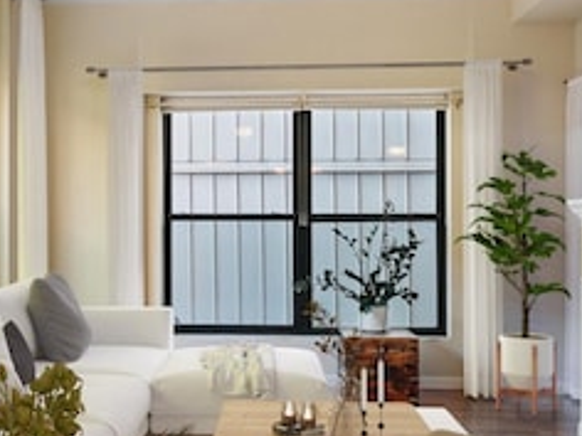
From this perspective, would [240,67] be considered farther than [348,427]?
Yes

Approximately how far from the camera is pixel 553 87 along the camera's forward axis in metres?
5.57

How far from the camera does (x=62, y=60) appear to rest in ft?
18.1

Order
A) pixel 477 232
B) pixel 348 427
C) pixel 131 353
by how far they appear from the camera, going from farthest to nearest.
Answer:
pixel 477 232, pixel 131 353, pixel 348 427

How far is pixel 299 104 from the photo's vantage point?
5557 millimetres

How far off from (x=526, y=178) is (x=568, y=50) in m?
0.89

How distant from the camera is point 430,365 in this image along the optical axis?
18.4 ft

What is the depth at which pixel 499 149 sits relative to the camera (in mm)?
5415

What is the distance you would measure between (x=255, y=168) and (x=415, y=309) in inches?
58.5

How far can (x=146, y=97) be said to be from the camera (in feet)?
18.0

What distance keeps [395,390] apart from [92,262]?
86.6 inches

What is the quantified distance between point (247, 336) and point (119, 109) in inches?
71.4

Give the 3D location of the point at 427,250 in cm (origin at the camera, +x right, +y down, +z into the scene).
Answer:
(93, 22, 575)

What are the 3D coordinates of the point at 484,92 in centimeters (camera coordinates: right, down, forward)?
(124, -82, 543)

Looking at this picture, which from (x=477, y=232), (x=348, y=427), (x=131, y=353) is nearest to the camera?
(x=348, y=427)

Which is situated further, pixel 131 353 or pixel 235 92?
pixel 235 92

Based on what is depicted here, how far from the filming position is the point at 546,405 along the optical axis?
201 inches

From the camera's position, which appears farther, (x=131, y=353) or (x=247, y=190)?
(x=247, y=190)

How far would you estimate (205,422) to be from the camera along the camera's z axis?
12.9 feet

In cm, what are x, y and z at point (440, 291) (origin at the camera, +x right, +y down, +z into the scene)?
(101, 51, 573)

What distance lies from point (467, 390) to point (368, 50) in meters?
2.33

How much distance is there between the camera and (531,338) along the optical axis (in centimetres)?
498

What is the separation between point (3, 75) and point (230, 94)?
4.95 feet
